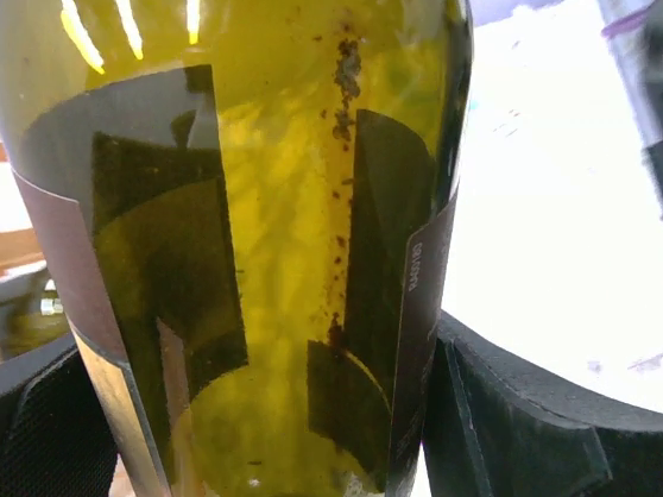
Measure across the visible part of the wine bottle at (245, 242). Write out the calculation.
Physical size ≈ 5.8 cm
Opposite edges: (40, 242), (447, 242)
Size in pixels = 447 - 40 = 407 px
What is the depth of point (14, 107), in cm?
6.1
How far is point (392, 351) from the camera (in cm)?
8.1
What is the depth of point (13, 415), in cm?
7.9
